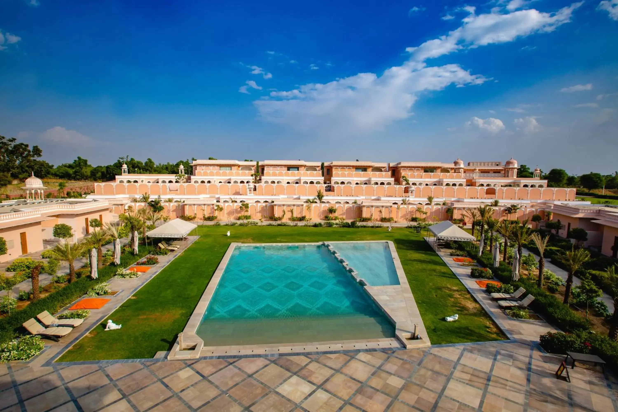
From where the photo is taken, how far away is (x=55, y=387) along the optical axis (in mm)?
6656

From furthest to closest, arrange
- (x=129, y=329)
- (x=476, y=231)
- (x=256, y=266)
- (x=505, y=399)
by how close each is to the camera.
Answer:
1. (x=476, y=231)
2. (x=256, y=266)
3. (x=129, y=329)
4. (x=505, y=399)

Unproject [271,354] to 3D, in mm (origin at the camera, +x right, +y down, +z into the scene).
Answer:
(-1007, 4030, 7984)

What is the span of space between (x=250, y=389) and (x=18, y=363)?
6132 mm

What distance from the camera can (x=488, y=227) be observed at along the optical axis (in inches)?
723

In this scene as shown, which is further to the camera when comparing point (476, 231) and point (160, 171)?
point (160, 171)

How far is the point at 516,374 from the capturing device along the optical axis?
23.4ft

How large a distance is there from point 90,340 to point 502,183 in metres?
50.1

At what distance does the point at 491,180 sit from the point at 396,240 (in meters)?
31.0

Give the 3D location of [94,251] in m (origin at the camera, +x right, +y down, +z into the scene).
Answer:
(-9.05, 1.91, 12.42)

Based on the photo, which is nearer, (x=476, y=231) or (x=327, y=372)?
(x=327, y=372)

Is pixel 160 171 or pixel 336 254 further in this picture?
pixel 160 171

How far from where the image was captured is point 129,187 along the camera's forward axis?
36500mm

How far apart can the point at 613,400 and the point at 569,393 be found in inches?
32.8

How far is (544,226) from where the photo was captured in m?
25.5

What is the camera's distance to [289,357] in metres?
7.87

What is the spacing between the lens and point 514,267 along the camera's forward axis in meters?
12.9

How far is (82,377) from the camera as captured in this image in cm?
699

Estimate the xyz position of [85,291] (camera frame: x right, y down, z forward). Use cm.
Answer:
(-888, 338, 1171)

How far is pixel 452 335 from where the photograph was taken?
9000 millimetres

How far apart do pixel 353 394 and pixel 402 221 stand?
2657cm

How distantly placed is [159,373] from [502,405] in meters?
7.75

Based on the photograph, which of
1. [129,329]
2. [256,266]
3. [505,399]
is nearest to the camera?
[505,399]
